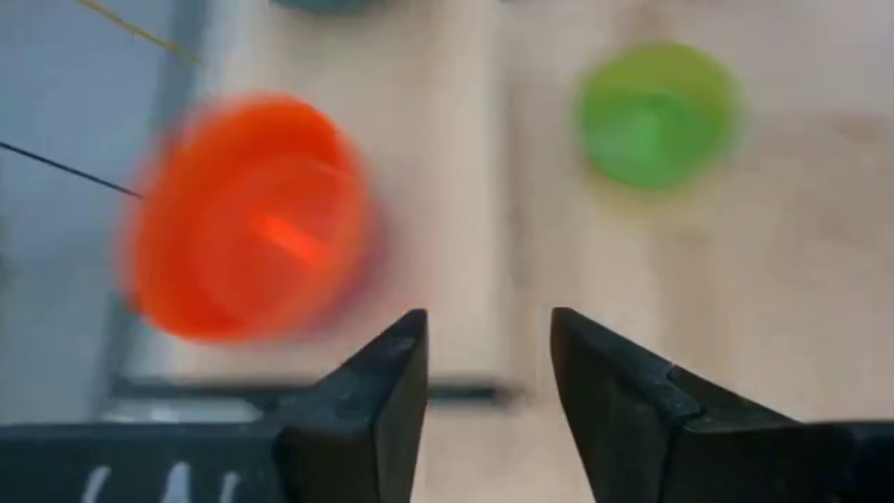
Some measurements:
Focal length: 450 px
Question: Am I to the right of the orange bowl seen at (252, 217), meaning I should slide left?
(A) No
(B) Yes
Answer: (B) Yes

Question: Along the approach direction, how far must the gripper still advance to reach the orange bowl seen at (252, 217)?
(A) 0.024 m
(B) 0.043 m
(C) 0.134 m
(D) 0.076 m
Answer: (C) 0.134 m

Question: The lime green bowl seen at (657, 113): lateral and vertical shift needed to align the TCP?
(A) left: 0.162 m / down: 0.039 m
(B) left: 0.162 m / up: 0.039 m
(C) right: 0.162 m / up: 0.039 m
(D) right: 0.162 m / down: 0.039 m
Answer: (C) right: 0.162 m / up: 0.039 m

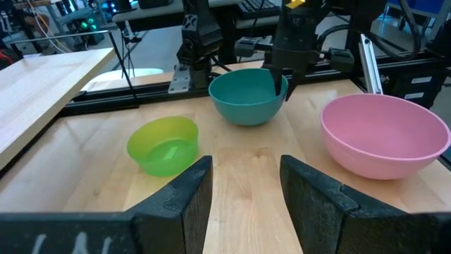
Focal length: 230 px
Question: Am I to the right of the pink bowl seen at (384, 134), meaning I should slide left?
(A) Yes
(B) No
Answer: (B) No

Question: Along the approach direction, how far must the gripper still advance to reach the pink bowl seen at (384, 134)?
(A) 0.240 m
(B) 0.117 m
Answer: (A) 0.240 m

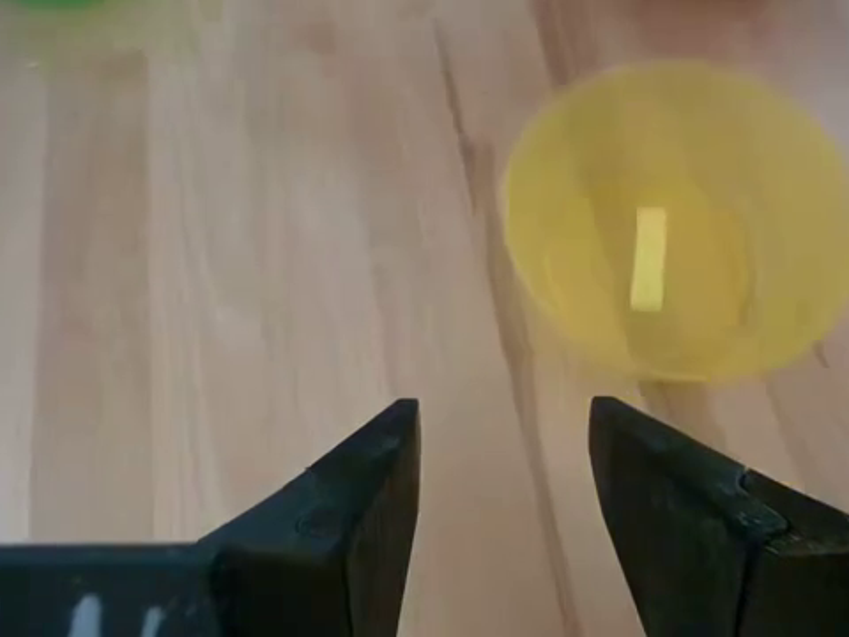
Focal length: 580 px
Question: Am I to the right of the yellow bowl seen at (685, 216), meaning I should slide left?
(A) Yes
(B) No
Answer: (B) No

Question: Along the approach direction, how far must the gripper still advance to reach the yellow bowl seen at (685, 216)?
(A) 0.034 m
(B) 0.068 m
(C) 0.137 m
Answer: (C) 0.137 m

